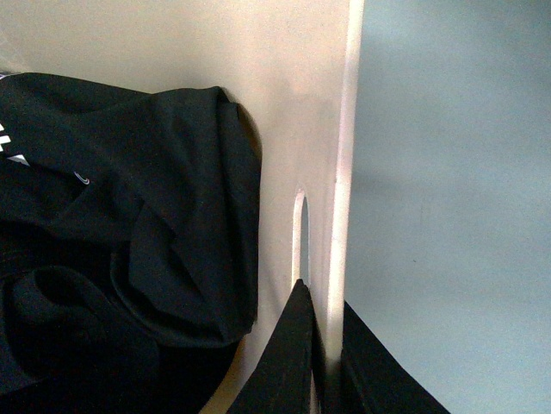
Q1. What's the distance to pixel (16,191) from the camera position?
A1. Approximately 22.3 centimetres

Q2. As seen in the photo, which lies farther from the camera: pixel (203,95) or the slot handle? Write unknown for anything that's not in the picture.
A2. Pixel (203,95)

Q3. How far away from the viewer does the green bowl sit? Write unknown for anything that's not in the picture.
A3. unknown

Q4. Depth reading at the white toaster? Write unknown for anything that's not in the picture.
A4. unknown

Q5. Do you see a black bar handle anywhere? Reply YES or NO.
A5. NO

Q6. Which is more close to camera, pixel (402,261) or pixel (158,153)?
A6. Pixel (158,153)

